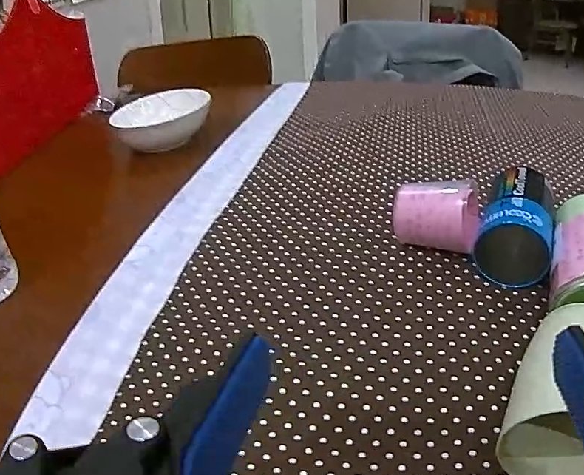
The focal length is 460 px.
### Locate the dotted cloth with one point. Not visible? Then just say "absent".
column 332, row 240

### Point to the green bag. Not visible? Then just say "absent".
absent

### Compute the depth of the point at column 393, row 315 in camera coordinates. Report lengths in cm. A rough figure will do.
34

